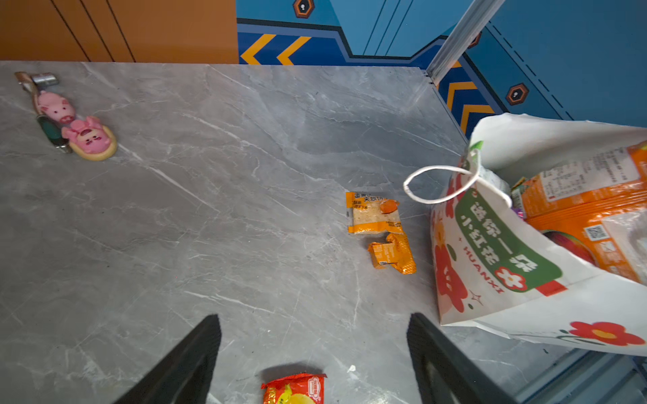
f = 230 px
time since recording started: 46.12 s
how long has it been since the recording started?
46.12 s
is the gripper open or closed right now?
it's open, with a wide gap between the two fingers.
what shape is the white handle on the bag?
it's a thin curved loop.
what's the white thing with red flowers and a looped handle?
a paper gift bag
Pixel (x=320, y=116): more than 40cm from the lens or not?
Yes.
